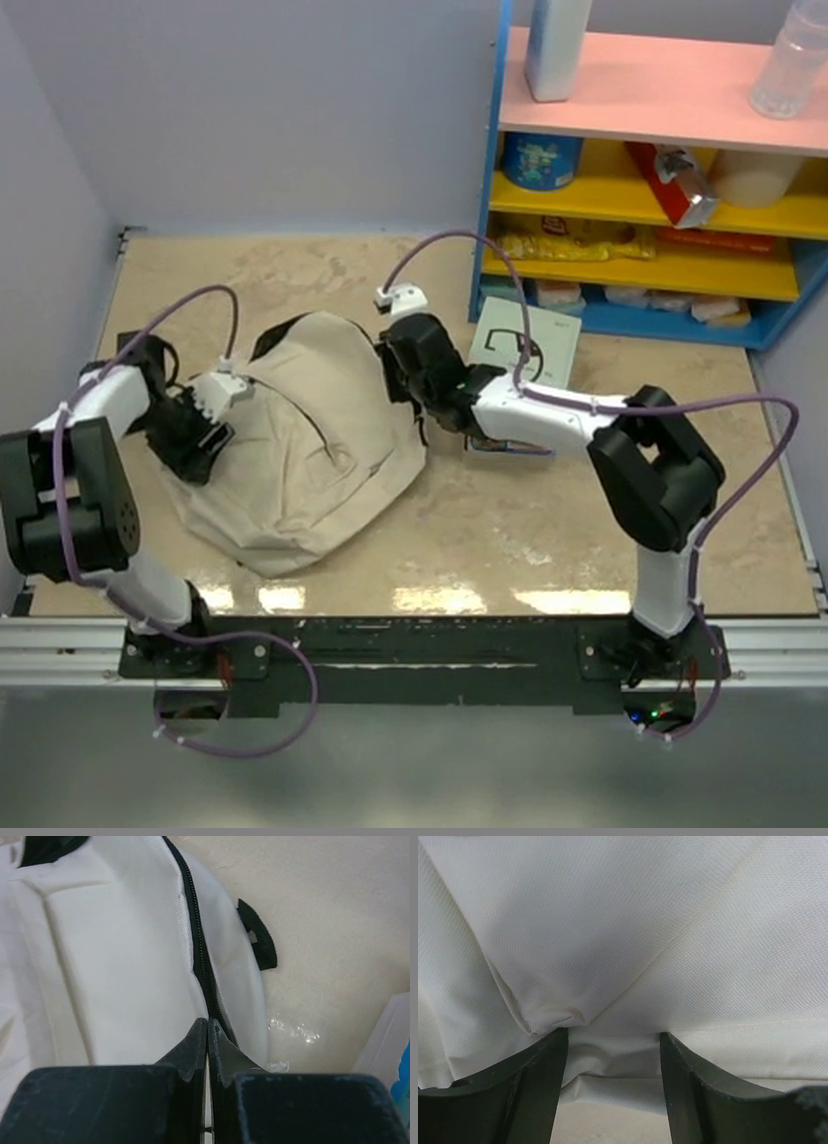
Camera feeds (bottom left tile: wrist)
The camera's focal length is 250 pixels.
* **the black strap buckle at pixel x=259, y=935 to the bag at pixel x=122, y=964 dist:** 5.3 inches
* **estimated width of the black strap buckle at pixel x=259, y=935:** 0.7 inches
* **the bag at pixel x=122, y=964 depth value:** 9.8 inches
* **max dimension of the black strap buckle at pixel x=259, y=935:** 2.6 inches
